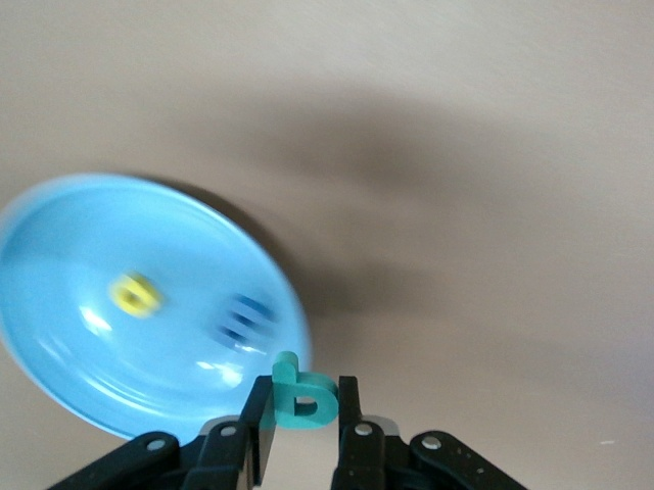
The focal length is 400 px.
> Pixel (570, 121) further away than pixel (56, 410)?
no
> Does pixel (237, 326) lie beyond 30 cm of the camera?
no
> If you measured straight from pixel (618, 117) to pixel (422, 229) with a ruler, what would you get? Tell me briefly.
roughly 11.1 cm
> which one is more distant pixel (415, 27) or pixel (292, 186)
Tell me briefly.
pixel (292, 186)
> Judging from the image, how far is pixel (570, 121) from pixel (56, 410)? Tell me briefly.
It comes to 41.1 cm.
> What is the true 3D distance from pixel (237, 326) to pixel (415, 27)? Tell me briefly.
Around 19.7 cm.
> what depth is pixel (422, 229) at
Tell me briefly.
The camera is 22.8 cm from pixel (422, 229).
